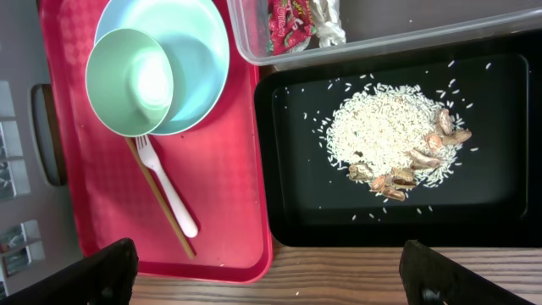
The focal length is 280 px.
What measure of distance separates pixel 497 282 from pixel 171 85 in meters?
0.403

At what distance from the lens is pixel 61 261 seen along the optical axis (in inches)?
15.84

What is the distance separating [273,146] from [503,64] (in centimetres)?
23.7

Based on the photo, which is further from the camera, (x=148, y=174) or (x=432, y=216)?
(x=148, y=174)

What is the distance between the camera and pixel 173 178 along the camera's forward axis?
14.41 inches

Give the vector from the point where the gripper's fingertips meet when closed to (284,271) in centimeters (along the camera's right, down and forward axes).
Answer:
(2.0, 11.6, 25.1)

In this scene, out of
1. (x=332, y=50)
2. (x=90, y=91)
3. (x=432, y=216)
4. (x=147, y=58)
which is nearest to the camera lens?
(x=332, y=50)

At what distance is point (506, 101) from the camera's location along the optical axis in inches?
10.23

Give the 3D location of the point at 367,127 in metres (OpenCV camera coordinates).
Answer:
(0.105, -0.026, 0.291)

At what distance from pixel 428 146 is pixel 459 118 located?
1.58 inches

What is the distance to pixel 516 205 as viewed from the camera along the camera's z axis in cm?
27.1

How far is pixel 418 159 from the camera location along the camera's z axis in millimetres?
283

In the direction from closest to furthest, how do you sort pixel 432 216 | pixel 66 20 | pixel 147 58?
pixel 432 216, pixel 147 58, pixel 66 20

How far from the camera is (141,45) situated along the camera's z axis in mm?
332

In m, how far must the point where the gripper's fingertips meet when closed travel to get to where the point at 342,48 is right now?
0.161

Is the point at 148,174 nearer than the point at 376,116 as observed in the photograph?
No

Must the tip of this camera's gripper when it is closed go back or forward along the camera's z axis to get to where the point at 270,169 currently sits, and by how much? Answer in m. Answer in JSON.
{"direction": "forward", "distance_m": 0.217}

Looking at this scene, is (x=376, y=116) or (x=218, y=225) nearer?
(x=376, y=116)

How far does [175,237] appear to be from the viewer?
37.9cm

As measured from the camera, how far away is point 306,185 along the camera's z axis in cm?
32.2

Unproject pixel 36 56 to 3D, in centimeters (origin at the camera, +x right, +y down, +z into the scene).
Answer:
(-32.4, -13.4, 38.0)

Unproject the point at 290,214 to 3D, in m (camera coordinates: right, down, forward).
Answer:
(0.027, 0.076, 0.332)

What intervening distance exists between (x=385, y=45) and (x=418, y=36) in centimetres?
2.1

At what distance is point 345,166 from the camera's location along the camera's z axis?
0.307m

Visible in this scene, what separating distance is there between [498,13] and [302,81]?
0.619 feet

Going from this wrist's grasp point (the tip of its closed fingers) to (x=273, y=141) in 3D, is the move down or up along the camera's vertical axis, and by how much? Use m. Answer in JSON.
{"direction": "up", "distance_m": 0.046}
